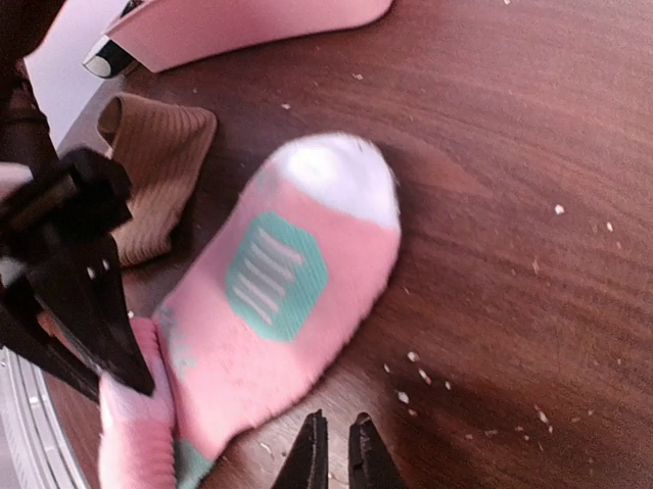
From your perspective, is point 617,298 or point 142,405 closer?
point 617,298

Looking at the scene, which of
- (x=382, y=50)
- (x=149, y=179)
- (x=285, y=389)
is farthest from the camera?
(x=149, y=179)

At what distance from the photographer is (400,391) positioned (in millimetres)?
113

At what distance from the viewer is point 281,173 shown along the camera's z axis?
0.134 meters

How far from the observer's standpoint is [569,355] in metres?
0.092

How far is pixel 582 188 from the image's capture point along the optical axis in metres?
0.109

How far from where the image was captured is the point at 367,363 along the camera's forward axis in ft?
0.399

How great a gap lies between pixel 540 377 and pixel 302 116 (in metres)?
0.172

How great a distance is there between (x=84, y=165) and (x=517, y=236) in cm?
15.7

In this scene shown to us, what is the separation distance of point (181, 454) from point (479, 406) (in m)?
0.128

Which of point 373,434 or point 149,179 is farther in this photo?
point 149,179

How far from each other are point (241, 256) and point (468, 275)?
9.1 cm

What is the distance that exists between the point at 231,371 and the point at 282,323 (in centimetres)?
3.4

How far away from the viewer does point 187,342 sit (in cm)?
15.0

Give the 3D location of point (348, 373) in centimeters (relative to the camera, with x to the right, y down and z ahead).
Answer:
(0.8, 4.8, 12.3)

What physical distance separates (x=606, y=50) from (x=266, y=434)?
25.1cm

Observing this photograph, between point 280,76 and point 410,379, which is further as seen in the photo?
point 280,76

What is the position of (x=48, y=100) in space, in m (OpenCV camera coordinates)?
(-0.510, -0.261, 0.454)

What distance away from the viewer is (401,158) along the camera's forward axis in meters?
0.150

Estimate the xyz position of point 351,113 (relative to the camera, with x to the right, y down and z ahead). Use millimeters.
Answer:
(13, -69, 173)

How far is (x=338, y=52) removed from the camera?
0.659ft

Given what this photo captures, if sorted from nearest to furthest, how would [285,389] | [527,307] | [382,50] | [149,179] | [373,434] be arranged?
[373,434] → [527,307] → [285,389] → [382,50] → [149,179]

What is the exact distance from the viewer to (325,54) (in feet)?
0.675
